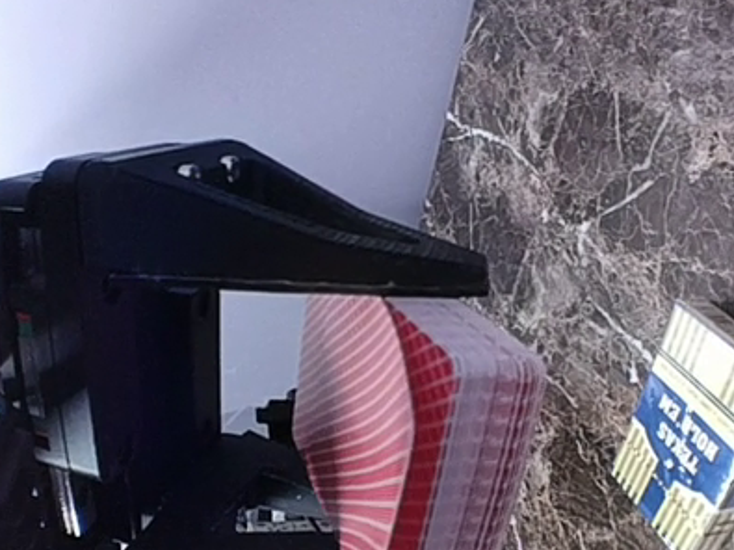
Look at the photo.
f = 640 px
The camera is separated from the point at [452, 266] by 12cm.
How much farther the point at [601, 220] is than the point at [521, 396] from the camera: 23cm.
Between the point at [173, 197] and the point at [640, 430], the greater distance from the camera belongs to the point at [640, 430].
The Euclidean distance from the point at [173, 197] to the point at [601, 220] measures 27cm.
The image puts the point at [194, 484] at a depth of 17cm.
